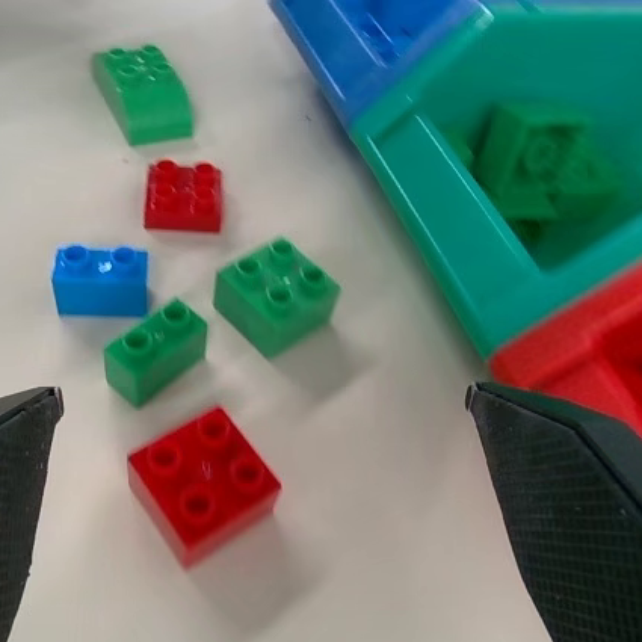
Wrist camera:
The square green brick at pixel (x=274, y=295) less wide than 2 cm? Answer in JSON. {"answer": false}
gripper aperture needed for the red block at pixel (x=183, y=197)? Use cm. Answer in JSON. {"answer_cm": 3.2}
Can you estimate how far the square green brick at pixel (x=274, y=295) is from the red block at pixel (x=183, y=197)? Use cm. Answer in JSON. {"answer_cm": 7.0}
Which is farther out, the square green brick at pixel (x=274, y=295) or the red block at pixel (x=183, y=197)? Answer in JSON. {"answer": "red block"}
